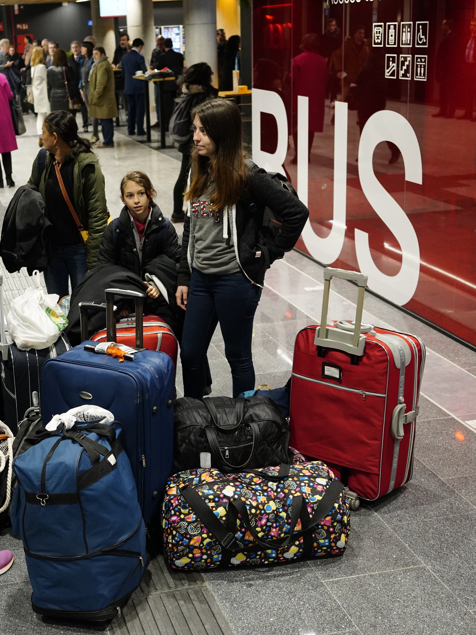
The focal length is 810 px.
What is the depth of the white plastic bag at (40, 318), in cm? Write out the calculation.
Edge pixels: (36, 287), (36, 349)
Actual size ≈ 26.0 cm
Apparent size = 349 - 287 = 62 px
Depth = focal length · actual size / apparent size = 810 · 26.0 / 62 = 339.7 cm
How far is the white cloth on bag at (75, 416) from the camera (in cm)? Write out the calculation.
Edge pixels: (46, 425), (114, 416)
Actual size ≈ 22.6 cm
Apparent size = √((114 - 46)² + (425 - 416)²) = 69 px
Depth = focal length · actual size / apparent size = 810 · 22.6 / 69 = 265.3 cm
